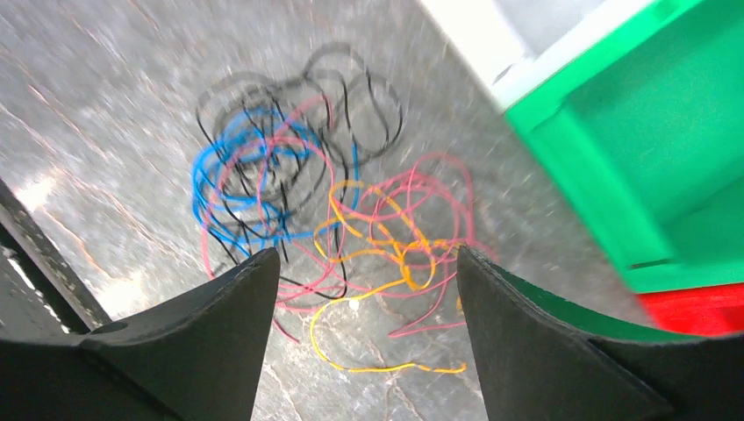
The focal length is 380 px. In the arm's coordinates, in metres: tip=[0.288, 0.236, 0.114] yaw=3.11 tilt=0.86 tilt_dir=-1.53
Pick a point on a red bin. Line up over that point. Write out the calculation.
Red bin: pixel (702, 307)
Where the gripper would land: (381, 234)
Gap right in the image: about 0.156 m
Gap up in the image: about -0.031 m
Image right, in the arm's axes = (cos(yaw), sin(yaw)) = (cos(3.11), sin(3.11)) = (-1.000, 0.032)
Image up, in the arm's axes = (-sin(yaw), cos(yaw)) = (-0.032, -1.000)
Move = gap right * image right + gap up * image up = 0.156 * (-1.000, 0.032) + (-0.031) * (-0.032, -1.000) = (-0.155, 0.036) m
New position = tip + move = (0.288, 0.236) + (-0.155, 0.036) = (0.133, 0.272) m
Length of the move = sqrt((-0.155)^2 + 0.036^2) = 0.159 m
Lined up before the move (within 0.02 m)? 0.159 >= 0.02, so no
